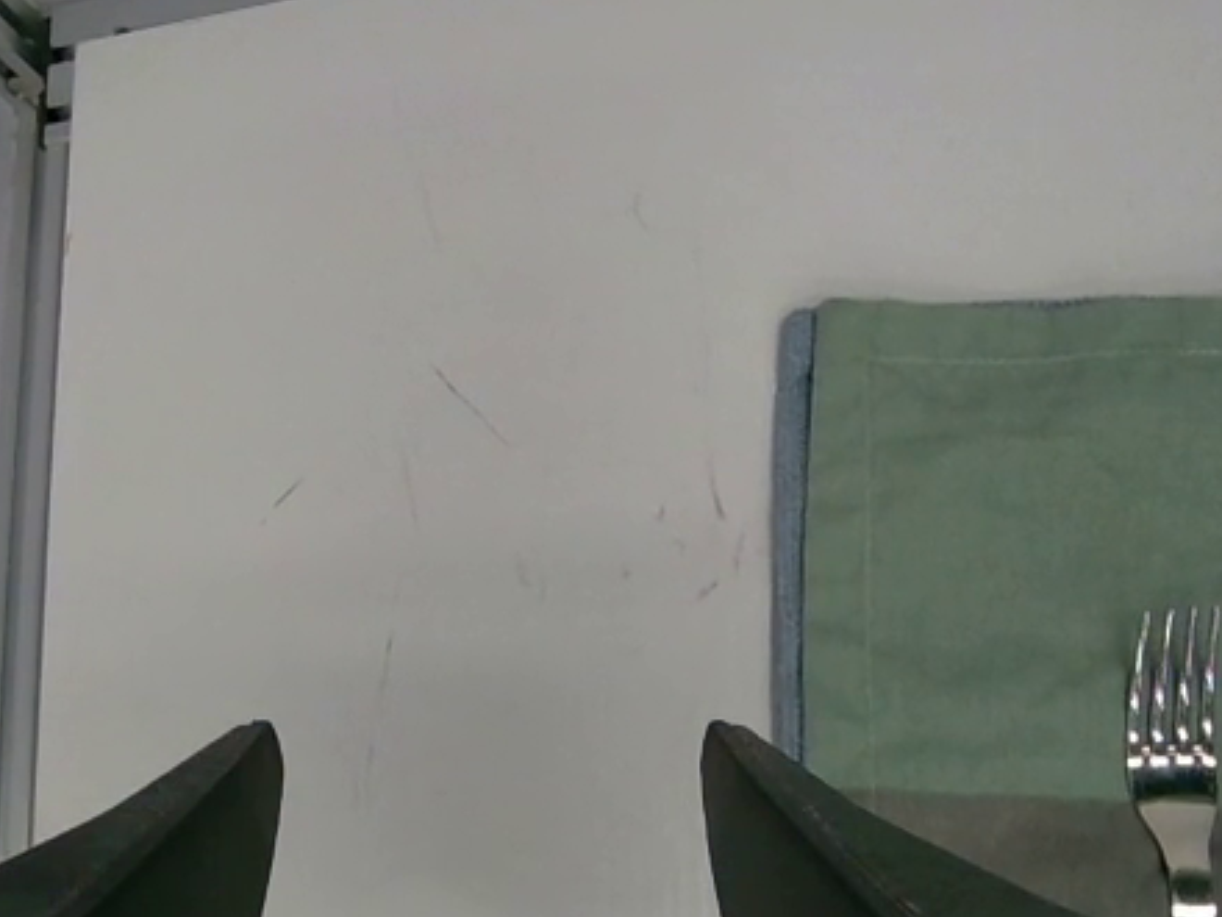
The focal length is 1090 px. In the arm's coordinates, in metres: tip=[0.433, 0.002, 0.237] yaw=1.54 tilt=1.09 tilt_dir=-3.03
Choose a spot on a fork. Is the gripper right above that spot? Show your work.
Fork: pixel (1173, 765)
Going straight down, the gripper lands at: (671, 794)
Gap right in the image ≈ 0.149 m
Gap up in the image ≈ 0.006 m
Image right, in the arm's axes = (cos(yaw), sin(yaw)) = (cos(1.54), sin(1.54)) = (0.031, 1.000)
Image up, in the arm's axes = (-sin(yaw), cos(yaw)) = (-1.000, 0.031)
Move = gap right × image right + gap up × image up = 0.149 × (0.031, 1.000) + 0.006 × (-1.000, 0.031) = (-0.001, 0.149) m
Goal = tip + move = (0.433, 0.002) + (-0.001, 0.149) = (0.432, 0.151) m
Distance to move = √((-0.001)² + 0.149²) = 0.149 m
Lined up (within 0.02 m)? 0.149 ≥ 0.02, so no
